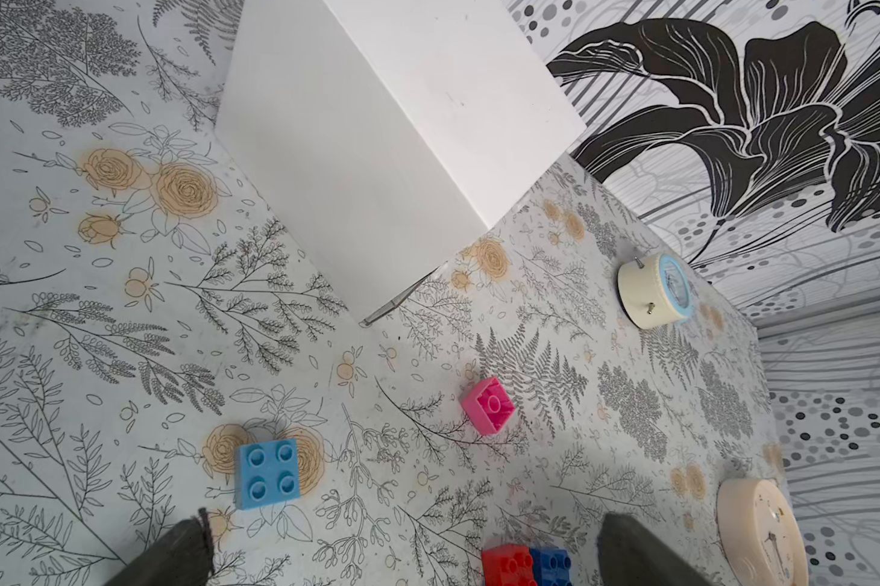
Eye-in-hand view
Operator: Estimate the straight-line distance from the gripper tips to the white box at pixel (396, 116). Answer in a sentence.
Robot: The white box sits 16.6 centimeters from the gripper's fingertips.
